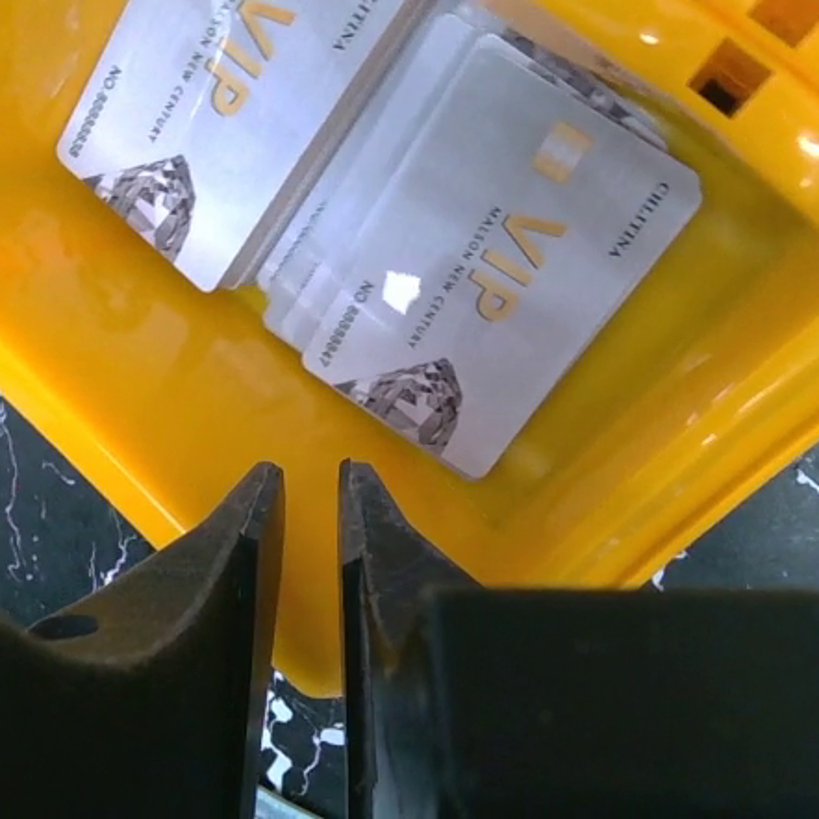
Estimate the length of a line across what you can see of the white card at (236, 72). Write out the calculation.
Actual size ≈ 5.2 cm
Edge pixels: (128, 0), (319, 128)
Size in pixels = √((319 - 128)² + (128 - 0)²) = 230 px
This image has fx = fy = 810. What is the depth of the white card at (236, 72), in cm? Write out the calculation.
Distance from the camera = focal length · actual size / size in pixels = 810 · 5.2 / 230 = 18.3 cm
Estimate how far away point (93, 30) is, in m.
0.18
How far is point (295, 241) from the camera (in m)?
0.19
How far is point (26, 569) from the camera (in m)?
0.28
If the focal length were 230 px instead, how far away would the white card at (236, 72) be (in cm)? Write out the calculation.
Distance from the camera = focal length · actual size / size in pixels = 230 · 5.2 / 230 = 5.2 cm
